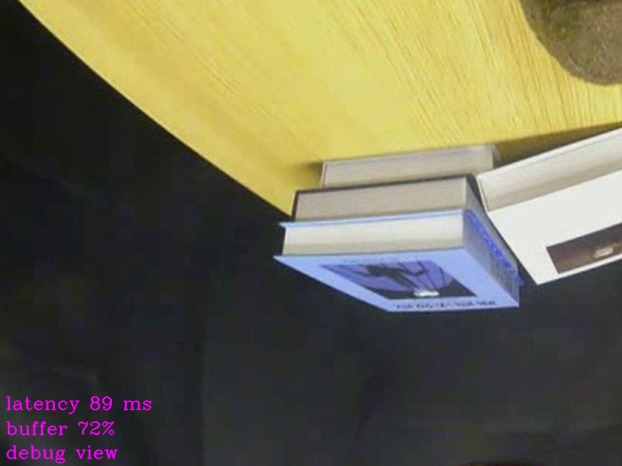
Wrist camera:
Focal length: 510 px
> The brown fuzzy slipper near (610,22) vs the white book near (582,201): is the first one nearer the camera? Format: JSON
{"result": true}
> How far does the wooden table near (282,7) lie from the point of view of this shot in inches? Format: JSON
{"result_in": 10.8}
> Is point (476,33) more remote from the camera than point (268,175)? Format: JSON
{"result": false}
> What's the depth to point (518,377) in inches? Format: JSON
{"result_in": 26.9}
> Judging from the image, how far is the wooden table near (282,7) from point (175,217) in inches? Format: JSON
{"result_in": 26.9}
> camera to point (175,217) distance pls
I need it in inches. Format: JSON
{"result_in": 35.7}
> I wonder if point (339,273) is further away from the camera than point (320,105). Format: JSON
{"result": true}
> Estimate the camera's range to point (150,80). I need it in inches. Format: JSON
{"result_in": 15.3}
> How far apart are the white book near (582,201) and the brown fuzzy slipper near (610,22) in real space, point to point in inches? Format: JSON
{"result_in": 9.2}
